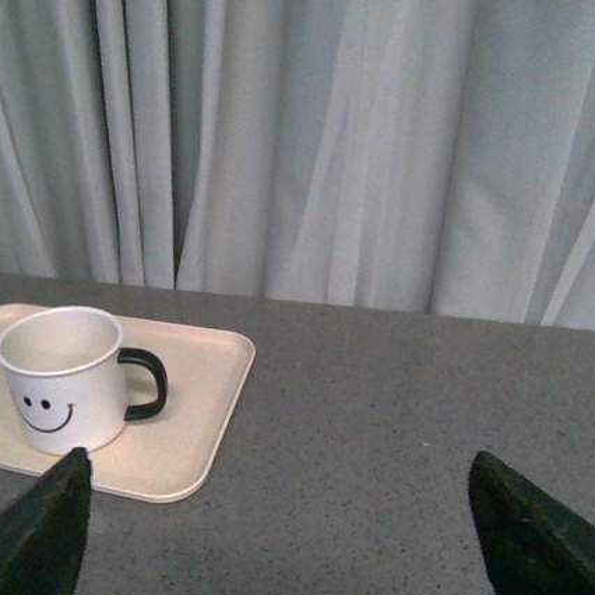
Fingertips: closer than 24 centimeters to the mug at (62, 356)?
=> No.
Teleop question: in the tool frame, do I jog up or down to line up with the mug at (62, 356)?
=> Down.
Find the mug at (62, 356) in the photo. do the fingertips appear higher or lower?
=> Lower.
